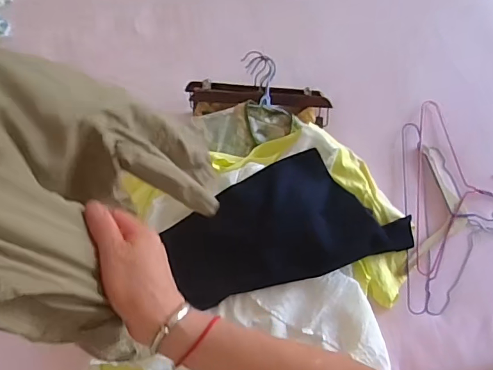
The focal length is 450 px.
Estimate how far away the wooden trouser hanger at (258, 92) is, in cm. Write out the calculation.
Edge pixels: (185, 90), (331, 102)
Physical size: about 33.2 cm
Apparent size = sqrt((331 - 185)^2 + (102 - 90)^2) = 146 px
Depth = focal length * physical size / apparent size = 450 * 33.2 / 146 = 102.3 cm
